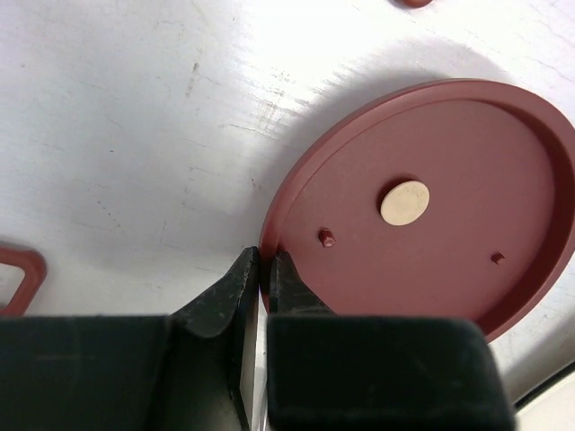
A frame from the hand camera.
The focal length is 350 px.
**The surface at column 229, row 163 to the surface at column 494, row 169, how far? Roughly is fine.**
approximately 112 millimetres

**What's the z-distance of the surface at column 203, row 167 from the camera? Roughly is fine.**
approximately 141 millimetres

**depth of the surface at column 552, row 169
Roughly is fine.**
approximately 153 millimetres

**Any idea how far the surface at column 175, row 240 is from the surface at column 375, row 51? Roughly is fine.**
approximately 111 millimetres

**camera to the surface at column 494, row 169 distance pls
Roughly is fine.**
approximately 150 millimetres

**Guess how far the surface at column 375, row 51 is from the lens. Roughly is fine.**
approximately 136 millimetres

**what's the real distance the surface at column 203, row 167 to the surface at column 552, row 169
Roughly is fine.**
approximately 151 millimetres

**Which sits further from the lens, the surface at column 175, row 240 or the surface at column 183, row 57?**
the surface at column 175, row 240

